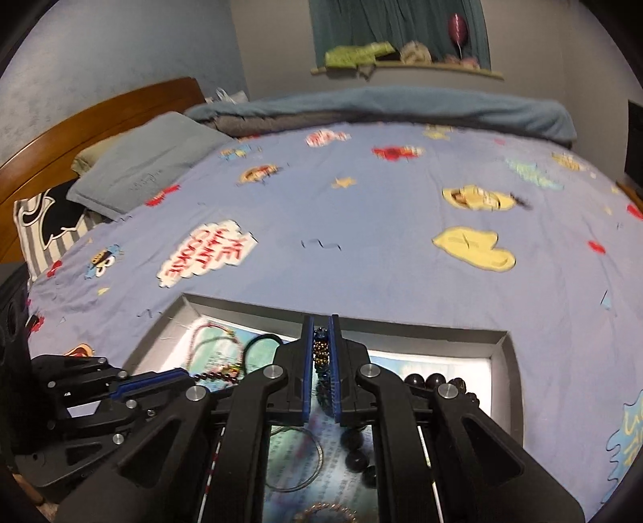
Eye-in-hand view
The spot at pixel 403,228: less than 10 cm from camera?
Answer: No
what is distance of the spot at pixel 312,466 to the camera
I need it in cm. A rough figure will do. Leave out the unit.
Answer: 12
Is the spot at pixel 328,104 in excess of 120 cm from the lens?
Answer: No
checking depth order, the spot at pixel 273,162 or the spot at pixel 245,341 nearer the camera?
Answer: spot at pixel 245,341
the depth at the spot at pixel 304,467, in cm? A rough figure will do. Leave out the unit.
Answer: 12
the depth at the spot at pixel 211,161, in cm? A rough figure will do. Leave out the unit.
Answer: 75
distance the spot at pixel 273,162 and the spot at pixel 312,466
I need it in cm. A rough figure will do. Leave out the unit.
Answer: 65
